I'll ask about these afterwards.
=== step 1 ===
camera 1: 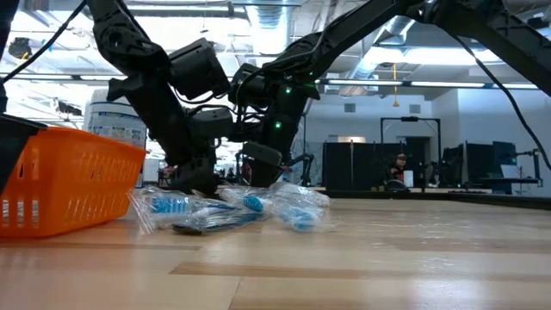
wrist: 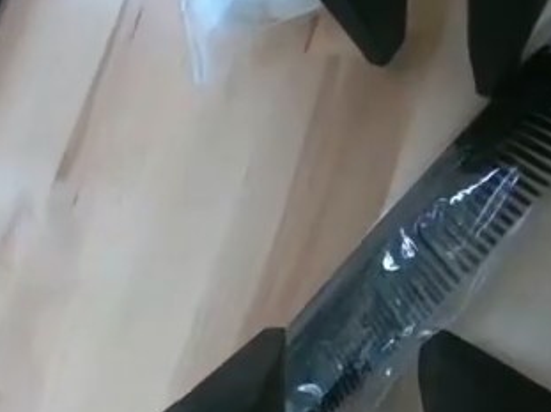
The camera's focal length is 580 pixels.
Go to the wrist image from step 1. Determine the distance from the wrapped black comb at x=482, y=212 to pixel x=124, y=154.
~11.4 centimeters
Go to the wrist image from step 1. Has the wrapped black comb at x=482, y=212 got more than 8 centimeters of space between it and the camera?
yes
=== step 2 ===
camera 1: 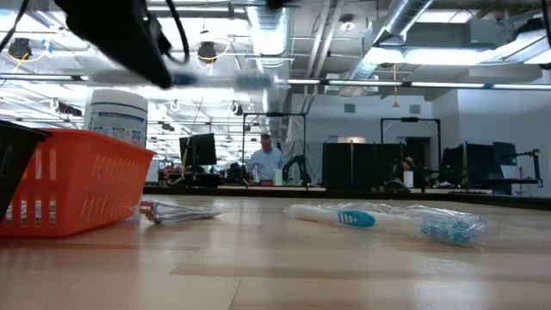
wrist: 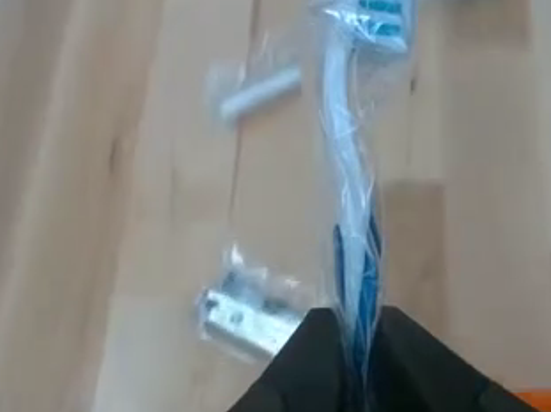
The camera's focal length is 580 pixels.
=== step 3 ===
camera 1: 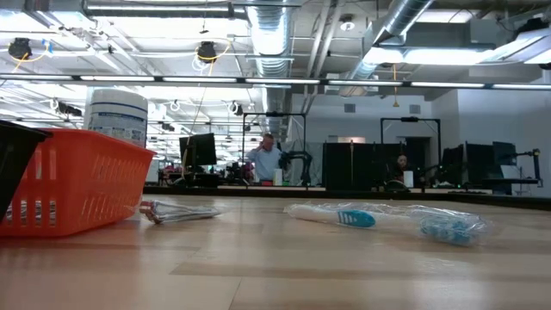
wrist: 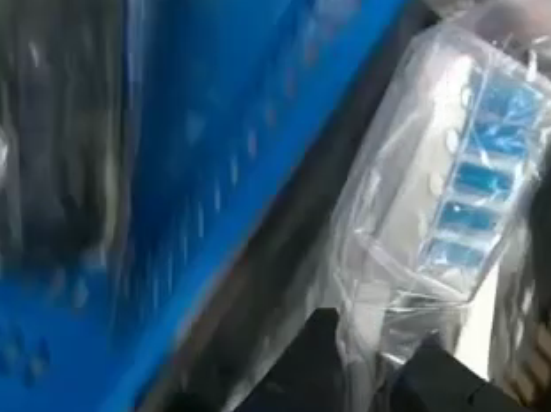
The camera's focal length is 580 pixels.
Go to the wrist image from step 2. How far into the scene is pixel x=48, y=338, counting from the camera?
~23.2 centimeters
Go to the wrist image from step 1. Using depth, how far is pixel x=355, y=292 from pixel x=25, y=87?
~16.7 centimeters
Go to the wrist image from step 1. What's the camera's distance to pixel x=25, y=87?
~22.5 centimeters
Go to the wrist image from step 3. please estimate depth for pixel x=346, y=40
~10.6 centimeters
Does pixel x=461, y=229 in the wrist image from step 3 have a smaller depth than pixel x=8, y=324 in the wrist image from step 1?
yes
